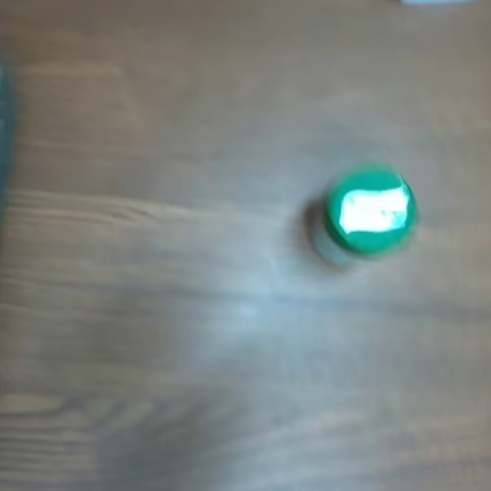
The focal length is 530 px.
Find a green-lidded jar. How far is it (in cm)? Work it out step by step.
Position in the image: (364, 222)
Opposite edges: (352, 174), (372, 256)
Apparent size = sqrt((372 - 352)**2 + (256 - 174)**2) = 84 px
Actual size ~ 6.1 cm
Depth = focal length * actual size / apparent size = 530 * 6.1 / 84 = 38.5 cm
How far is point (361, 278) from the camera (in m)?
0.460
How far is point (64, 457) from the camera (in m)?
0.403
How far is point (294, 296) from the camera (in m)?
0.450
